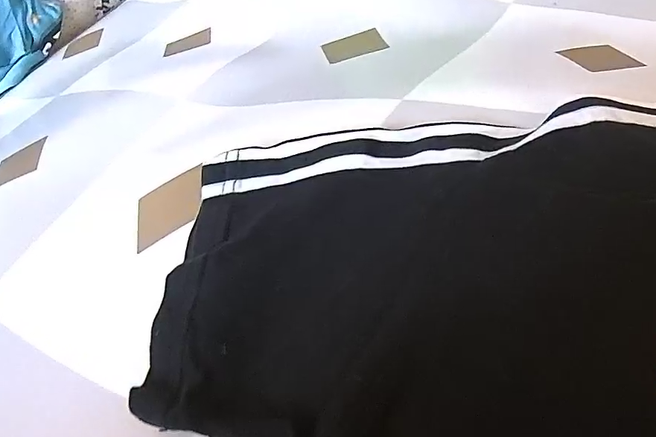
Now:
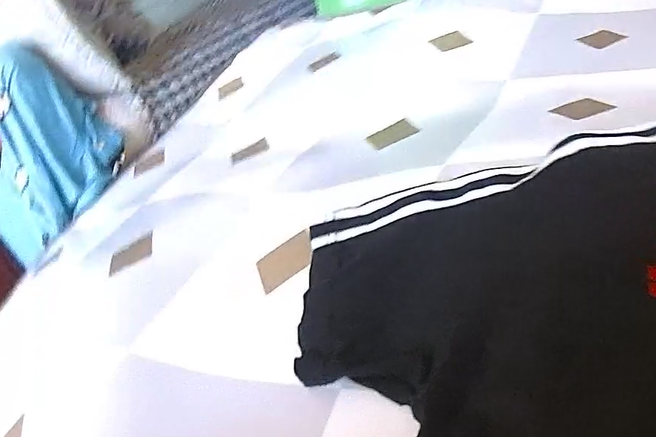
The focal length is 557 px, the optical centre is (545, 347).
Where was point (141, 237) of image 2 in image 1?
[35, 143]
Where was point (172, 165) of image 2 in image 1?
[104, 50]
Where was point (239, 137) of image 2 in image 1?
[183, 24]
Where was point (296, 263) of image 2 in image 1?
[181, 214]
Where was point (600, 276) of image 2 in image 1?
[591, 342]
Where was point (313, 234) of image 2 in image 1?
[205, 176]
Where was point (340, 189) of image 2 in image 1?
[265, 112]
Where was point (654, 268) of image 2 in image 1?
out of view
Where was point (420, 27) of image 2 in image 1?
out of view
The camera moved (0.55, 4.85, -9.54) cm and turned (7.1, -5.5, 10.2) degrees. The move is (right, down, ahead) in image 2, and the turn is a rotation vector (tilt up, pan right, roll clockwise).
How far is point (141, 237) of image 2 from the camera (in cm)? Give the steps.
Match in image 1: (35, 143)
Lens distortion: too large to triangulate
Estimated depth: about 37.4 cm
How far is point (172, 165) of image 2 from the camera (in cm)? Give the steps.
Match in image 1: (104, 50)
Lens distortion: too large to triangulate
Estimated depth: about 50.2 cm
